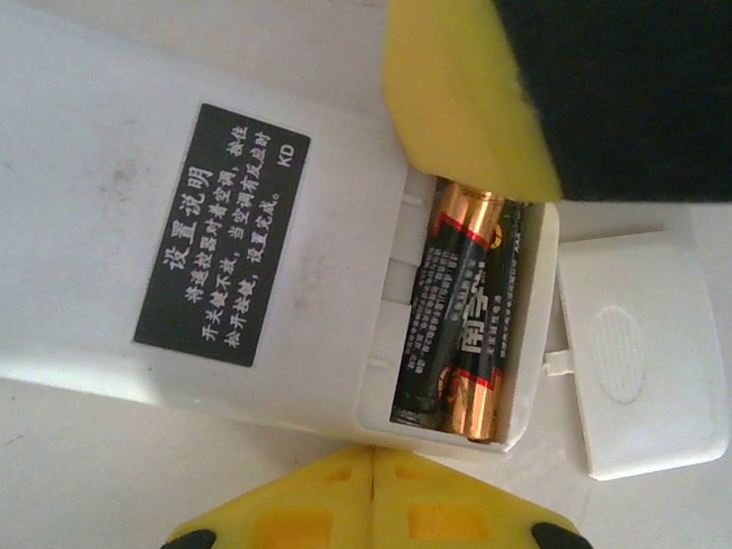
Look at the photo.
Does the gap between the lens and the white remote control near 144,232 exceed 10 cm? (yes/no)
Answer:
No
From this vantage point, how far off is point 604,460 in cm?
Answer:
Roughly 10 cm
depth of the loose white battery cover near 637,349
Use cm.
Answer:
Roughly 10 cm
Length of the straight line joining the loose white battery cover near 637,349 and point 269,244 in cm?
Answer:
Roughly 8 cm
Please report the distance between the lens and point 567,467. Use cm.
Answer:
Roughly 10 cm
